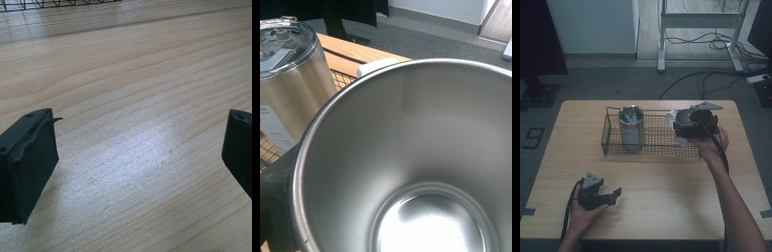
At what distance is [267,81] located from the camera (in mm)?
192

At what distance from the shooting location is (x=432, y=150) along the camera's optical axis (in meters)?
0.111

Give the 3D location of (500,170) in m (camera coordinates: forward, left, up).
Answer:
(0.094, -0.051, -0.020)

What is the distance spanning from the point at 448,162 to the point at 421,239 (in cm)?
3.9

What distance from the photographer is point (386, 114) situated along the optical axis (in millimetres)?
96

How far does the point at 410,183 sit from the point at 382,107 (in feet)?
0.160

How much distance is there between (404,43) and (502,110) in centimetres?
172.4

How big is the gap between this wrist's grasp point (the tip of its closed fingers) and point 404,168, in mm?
23

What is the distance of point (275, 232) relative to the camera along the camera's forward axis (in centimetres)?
6.9

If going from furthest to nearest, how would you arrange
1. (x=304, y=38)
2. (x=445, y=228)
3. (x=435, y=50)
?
(x=435, y=50), (x=304, y=38), (x=445, y=228)

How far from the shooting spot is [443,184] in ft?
0.396

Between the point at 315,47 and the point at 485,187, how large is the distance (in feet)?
0.583

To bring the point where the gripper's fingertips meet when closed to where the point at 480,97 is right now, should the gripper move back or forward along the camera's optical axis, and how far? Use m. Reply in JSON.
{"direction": "back", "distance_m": 0.020}

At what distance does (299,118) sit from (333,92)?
4.3 centimetres

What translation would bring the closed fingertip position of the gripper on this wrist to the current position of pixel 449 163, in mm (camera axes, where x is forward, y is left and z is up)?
(3, -6, -13)

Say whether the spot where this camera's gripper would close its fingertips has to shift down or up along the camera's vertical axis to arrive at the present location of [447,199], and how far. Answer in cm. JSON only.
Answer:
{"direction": "down", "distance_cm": 3.4}

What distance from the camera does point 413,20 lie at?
1911 millimetres

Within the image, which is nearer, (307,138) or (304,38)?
(307,138)

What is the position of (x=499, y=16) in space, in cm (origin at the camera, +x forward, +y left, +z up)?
(179.5, -95.9, 93.1)

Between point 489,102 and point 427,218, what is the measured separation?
0.066m

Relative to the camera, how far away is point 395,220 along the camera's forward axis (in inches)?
4.49

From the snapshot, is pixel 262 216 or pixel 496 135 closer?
pixel 262 216

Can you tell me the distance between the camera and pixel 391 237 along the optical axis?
107 millimetres

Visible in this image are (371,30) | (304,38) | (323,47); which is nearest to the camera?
(304,38)

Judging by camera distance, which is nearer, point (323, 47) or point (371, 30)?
point (323, 47)

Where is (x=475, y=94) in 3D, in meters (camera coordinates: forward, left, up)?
(0.089, -0.037, 0.013)

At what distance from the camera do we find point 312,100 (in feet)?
0.728
